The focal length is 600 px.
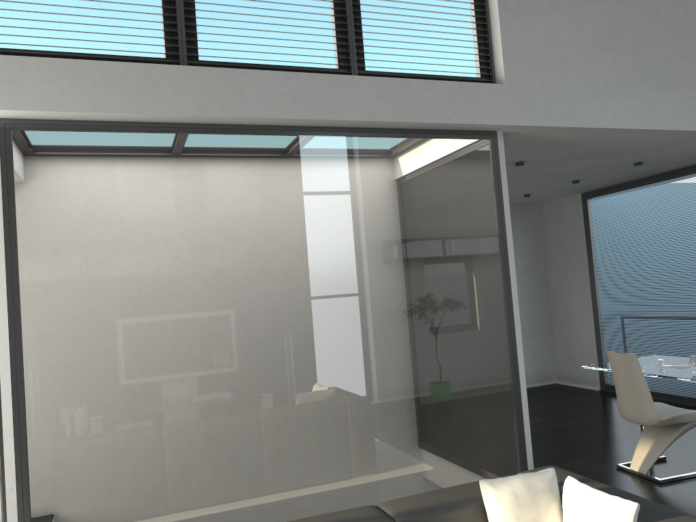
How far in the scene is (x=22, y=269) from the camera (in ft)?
10.9

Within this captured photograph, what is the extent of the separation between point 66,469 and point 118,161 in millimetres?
1755

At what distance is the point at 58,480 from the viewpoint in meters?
3.30

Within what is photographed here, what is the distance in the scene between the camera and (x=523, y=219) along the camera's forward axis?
9.03 meters

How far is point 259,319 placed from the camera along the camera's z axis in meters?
3.75

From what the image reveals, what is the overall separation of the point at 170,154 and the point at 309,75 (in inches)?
39.5

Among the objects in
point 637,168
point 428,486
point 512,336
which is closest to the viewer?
point 428,486

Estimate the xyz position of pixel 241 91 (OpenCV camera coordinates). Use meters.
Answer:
(-0.65, -1.03, 3.66)

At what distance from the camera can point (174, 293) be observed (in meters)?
3.59

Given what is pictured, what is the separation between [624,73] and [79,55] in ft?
13.0

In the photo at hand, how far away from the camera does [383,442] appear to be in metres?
3.98

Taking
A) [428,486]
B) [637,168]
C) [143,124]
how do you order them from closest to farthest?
[143,124] < [428,486] < [637,168]

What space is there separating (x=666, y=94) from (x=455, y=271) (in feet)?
7.90

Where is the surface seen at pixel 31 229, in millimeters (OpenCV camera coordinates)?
(-1755, -175, 3344)

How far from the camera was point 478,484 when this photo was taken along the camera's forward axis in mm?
2758

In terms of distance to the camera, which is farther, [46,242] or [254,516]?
[254,516]

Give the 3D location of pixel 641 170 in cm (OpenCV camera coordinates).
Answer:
(330, -102, 676)

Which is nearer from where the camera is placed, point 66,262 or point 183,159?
point 66,262

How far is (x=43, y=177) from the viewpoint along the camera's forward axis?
3385 millimetres

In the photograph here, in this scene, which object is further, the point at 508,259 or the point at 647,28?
the point at 647,28

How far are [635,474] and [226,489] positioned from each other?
3.18m

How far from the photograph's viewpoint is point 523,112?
439 centimetres

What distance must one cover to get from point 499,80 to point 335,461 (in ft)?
9.56
